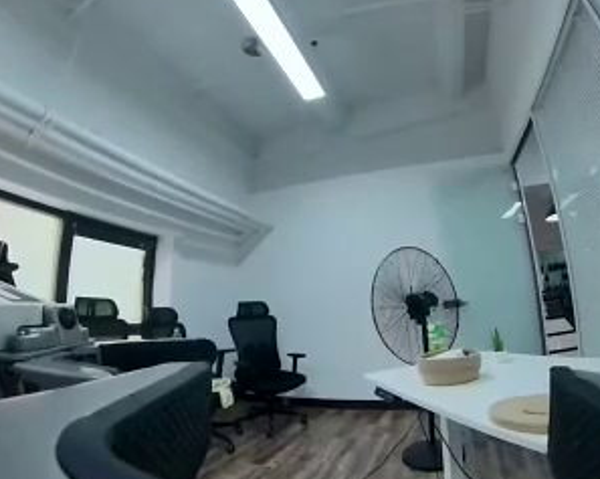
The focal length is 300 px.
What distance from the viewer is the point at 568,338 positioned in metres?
2.092

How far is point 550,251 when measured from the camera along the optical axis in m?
2.241

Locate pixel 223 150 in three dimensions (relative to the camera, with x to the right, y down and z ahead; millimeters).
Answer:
(-947, -1055, 3643)

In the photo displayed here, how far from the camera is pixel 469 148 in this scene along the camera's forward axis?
2.882 metres

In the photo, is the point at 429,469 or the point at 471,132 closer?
the point at 429,469

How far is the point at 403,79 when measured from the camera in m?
3.114

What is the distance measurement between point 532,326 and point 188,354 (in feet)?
10.182

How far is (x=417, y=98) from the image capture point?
10.841ft

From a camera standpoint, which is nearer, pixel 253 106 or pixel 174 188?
pixel 174 188

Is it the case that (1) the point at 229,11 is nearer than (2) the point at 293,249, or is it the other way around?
(1) the point at 229,11

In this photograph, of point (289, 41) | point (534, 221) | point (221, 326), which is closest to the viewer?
point (289, 41)

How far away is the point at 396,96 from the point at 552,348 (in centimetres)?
329.8

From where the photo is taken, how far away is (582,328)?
1373mm

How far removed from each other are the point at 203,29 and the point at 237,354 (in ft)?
10.247

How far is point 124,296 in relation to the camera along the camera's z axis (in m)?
2.838

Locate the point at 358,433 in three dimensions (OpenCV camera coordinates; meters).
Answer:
(0.429, 1.640, 2.322)

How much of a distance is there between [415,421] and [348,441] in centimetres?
65.0

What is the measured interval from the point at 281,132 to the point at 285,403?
3323 millimetres

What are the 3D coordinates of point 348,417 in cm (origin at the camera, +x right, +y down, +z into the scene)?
(41.0, 173.3, 273.9)

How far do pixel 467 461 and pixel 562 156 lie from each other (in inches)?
80.80

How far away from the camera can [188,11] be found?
2.251 metres

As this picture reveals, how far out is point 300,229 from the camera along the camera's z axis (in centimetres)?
358.6

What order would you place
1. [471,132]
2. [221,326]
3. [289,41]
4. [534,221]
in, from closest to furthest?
[289,41] < [534,221] < [471,132] < [221,326]
